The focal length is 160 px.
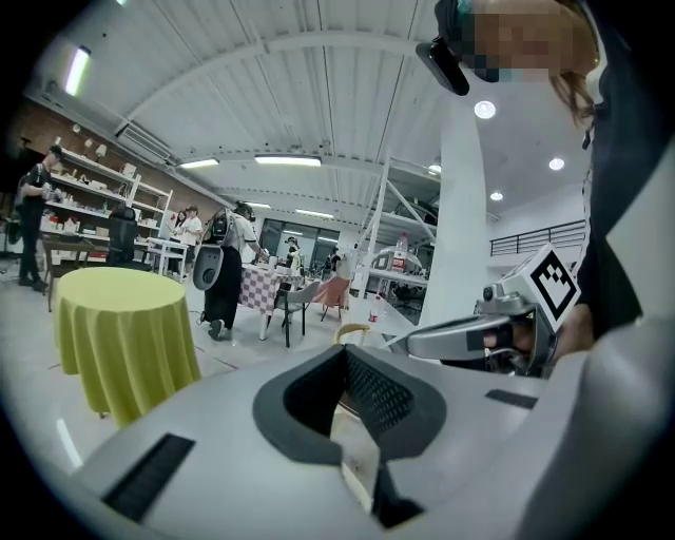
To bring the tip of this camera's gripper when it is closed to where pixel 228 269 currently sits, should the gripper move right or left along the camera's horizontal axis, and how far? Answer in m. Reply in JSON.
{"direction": "left", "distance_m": 1.191}

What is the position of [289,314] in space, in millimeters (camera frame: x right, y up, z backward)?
(-816, -758, -2397)

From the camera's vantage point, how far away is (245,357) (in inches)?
48.35

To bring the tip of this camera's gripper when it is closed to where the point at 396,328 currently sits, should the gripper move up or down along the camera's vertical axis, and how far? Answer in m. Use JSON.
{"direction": "down", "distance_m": 0.437}

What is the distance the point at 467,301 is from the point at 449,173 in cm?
90.2

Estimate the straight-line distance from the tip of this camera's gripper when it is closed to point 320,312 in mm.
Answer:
3338

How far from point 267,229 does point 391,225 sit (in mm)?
4439

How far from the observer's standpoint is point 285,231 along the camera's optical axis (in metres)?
4.68

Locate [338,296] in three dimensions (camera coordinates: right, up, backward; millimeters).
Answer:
(-53, -549, -2892)

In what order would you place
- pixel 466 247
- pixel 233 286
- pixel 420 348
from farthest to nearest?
1. pixel 233 286
2. pixel 466 247
3. pixel 420 348

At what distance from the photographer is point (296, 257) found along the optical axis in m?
2.28

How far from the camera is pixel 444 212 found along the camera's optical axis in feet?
3.16

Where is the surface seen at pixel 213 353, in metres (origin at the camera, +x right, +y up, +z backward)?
(-1.136, -0.775, -1.088)

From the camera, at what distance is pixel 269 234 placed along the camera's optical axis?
4.69 meters

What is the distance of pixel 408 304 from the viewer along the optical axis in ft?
12.93

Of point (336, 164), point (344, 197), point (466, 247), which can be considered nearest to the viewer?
point (466, 247)

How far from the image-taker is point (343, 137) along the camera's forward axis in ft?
6.60

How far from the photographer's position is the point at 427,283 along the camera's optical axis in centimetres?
104.3

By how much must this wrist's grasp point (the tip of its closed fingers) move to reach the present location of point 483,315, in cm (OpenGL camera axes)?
(15.3, -0.2, -2.9)

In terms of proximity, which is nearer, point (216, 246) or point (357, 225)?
point (216, 246)

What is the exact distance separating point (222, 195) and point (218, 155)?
2178mm

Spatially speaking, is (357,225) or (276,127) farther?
(357,225)

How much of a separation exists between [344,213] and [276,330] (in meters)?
3.70

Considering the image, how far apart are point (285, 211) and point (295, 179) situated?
1316 millimetres

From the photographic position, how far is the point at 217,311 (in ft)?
4.68

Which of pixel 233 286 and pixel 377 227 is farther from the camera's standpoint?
pixel 233 286

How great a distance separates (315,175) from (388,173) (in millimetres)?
2586
